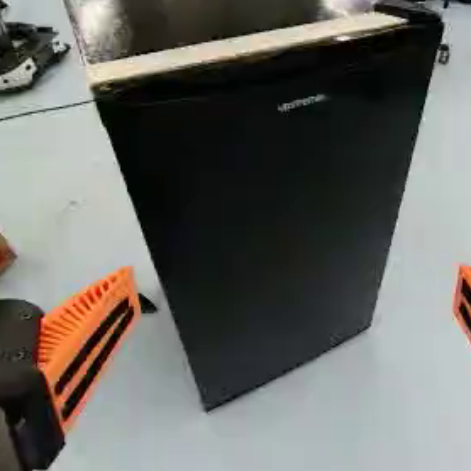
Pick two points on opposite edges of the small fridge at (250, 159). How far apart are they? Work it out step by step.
Actual size ≈ 44.4 cm
Edges: (131, 202), (426, 97)
Size in the image = sqrt((426 - 131)^2 + (202 - 97)^2) = 313 px
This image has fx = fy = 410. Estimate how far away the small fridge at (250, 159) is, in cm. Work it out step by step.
Depth = focal length * actual size / size in the image = 410 * 44.4 / 313 = 58.2 cm
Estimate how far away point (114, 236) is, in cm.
131.5
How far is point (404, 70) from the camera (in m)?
0.560
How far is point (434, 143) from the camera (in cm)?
170.2
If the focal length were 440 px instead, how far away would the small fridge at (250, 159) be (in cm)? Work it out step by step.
Depth = focal length * actual size / size in the image = 440 * 44.4 / 313 = 62.4 cm
